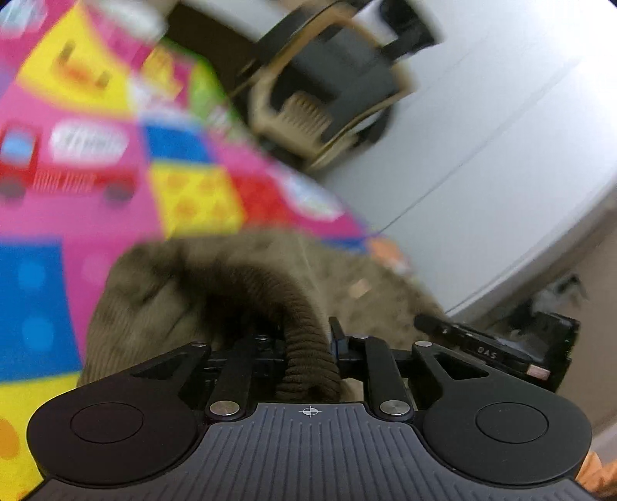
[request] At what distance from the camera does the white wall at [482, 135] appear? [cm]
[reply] 77.8cm
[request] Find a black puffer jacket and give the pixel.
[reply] black puffer jacket not visible
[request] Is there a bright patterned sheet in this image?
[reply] yes
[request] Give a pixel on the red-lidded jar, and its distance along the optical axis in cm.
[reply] not in view
